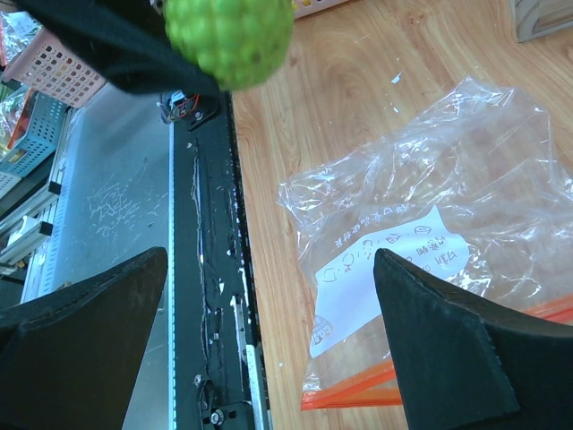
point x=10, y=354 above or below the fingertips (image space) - Below
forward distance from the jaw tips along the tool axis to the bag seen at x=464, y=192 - 5.0 inches
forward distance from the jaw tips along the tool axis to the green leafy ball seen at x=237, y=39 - 4.2 inches
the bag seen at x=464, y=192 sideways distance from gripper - Right 6.4 inches
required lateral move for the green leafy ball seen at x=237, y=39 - Left
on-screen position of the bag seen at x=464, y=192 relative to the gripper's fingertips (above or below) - Above
